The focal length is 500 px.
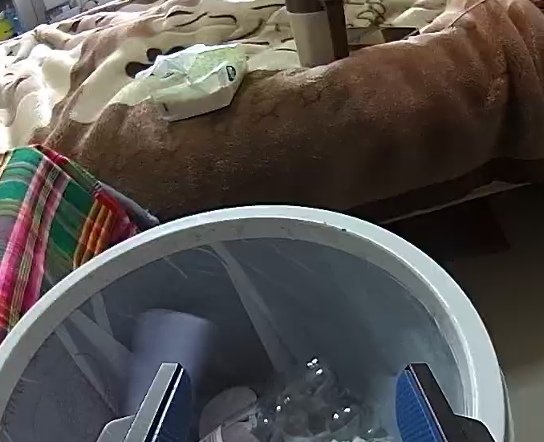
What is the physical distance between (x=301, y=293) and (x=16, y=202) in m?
0.265

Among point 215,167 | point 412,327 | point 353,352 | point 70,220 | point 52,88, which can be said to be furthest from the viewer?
point 52,88

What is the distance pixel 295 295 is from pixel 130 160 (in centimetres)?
35.8

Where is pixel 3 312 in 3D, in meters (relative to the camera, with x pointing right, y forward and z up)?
(-0.171, 0.278, -0.055)

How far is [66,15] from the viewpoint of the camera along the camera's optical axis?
231.7 centimetres

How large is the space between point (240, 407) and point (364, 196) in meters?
0.364

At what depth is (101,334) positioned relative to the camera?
272mm

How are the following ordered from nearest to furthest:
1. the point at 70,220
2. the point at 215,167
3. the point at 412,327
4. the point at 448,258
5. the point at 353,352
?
the point at 412,327
the point at 353,352
the point at 70,220
the point at 215,167
the point at 448,258

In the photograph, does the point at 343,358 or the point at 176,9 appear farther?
the point at 176,9

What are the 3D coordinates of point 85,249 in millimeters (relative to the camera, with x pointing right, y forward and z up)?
(-181, 458, -26)

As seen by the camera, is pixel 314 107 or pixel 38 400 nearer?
pixel 38 400

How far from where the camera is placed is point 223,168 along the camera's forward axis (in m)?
0.554

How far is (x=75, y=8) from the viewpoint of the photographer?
2.350 m

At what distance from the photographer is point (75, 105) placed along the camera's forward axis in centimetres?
67.7

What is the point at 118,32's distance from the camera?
0.838 m

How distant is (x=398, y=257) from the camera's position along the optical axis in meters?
0.221

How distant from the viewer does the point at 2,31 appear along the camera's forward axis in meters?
2.011

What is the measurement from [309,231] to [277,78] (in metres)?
0.396

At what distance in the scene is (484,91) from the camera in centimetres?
57.0

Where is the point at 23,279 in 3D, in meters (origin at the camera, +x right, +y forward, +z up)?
(-0.177, 0.321, -0.039)

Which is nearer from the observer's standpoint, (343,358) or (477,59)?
(343,358)

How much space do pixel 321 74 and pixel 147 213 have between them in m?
0.267

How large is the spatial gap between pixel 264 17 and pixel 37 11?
202.8 cm
